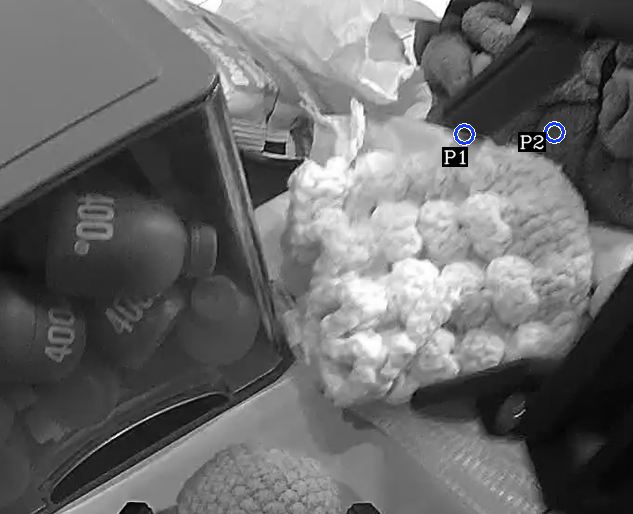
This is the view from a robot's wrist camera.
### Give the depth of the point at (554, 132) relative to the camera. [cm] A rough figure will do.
22

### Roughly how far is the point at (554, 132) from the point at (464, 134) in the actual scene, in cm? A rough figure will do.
4

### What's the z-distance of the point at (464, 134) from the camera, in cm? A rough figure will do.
20

